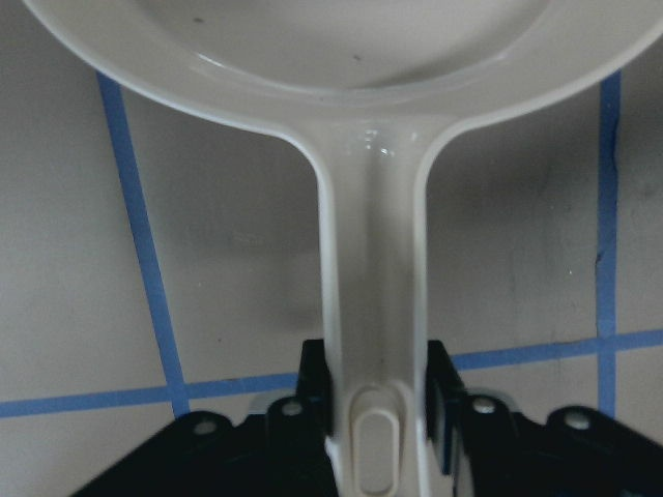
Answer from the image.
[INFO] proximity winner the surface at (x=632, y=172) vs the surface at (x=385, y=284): the surface at (x=385, y=284)
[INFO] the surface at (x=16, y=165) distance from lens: 0.238 m
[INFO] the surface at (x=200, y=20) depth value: 0.179 m
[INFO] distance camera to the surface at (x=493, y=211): 0.245 m
